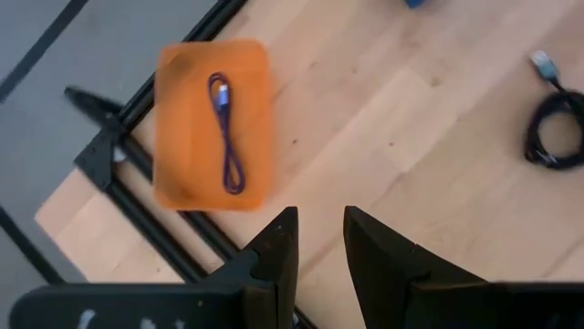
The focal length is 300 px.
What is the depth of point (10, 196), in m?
1.351
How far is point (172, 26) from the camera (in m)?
1.237
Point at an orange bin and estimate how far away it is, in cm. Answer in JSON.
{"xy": [173, 119], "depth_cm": 36.2}
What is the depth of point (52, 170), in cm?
132.6
